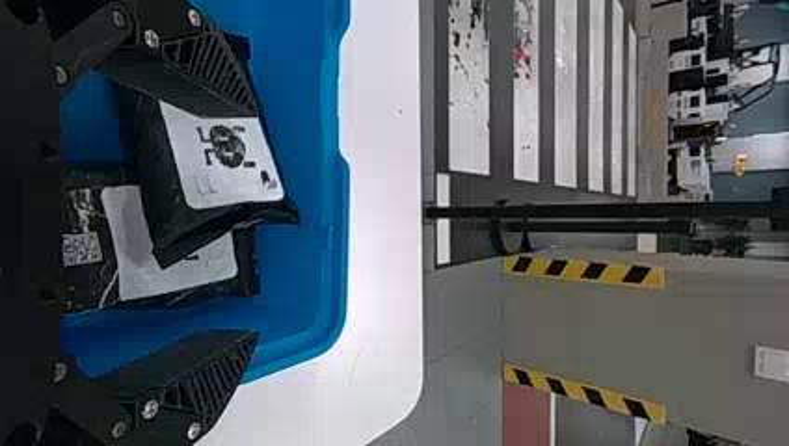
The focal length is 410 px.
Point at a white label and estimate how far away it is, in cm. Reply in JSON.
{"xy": [227, 173], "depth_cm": 21.2}
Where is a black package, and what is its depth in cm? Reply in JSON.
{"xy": [97, 266], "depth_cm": 17.9}
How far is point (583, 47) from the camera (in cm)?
352.5
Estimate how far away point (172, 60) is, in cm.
11.7
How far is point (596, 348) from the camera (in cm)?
200.2
